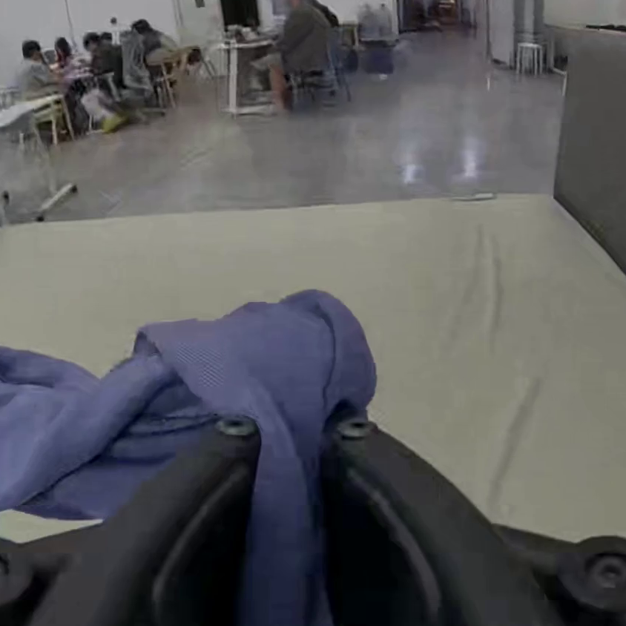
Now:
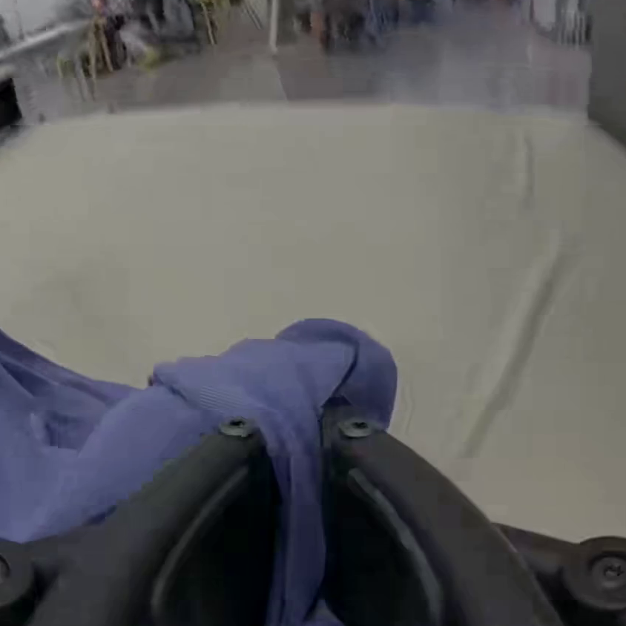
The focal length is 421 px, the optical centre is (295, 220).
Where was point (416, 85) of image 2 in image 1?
[379, 142]
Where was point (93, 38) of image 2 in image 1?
[53, 105]
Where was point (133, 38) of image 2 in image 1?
[93, 104]
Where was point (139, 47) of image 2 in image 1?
[100, 112]
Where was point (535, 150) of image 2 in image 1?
[504, 255]
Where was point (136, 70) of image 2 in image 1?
[98, 137]
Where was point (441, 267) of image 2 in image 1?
[412, 426]
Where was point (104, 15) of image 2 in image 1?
[64, 82]
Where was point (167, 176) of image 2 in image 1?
[136, 315]
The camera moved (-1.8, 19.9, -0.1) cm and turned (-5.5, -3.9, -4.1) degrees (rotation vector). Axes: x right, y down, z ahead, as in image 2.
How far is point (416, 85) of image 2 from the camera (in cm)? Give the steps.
Match in image 1: (379, 142)
Lens distortion: too large to triangulate
Depth by eye ≈ 315.6 cm
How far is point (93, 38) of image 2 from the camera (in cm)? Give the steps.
Match in image 1: (53, 105)
Lens distortion: too large to triangulate
Depth by eye ≈ 422.9 cm
